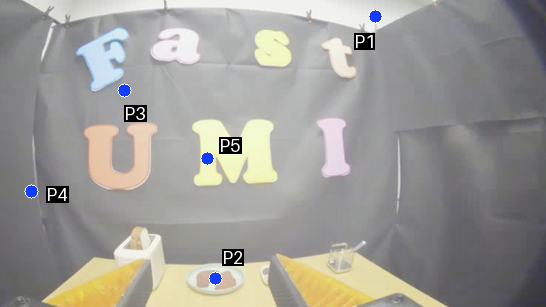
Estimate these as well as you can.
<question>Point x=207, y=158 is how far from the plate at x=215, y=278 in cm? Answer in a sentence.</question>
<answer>distance from the plate at x=215, y=278 to point x=207, y=158 is roughly 53.0 centimetres</answer>
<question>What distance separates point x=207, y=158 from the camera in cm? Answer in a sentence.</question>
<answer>The estimated depth of point x=207, y=158 from the camera is 94.0 centimetres.</answer>
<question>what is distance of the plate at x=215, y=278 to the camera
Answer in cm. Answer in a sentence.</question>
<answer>Along the camera's viewing axis, the plate at x=215, y=278 is 69.8 centimetres out.</answer>
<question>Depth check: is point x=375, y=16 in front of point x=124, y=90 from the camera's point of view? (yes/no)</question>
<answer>No.</answer>
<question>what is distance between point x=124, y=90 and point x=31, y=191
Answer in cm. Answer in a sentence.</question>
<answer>Taking depth into account, point x=124, y=90 and point x=31, y=191 are 66.7 centimetres apart.</answer>
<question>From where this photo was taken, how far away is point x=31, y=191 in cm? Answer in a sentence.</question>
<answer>From the lens, point x=31, y=191 is about 61.4 centimetres away.</answer>
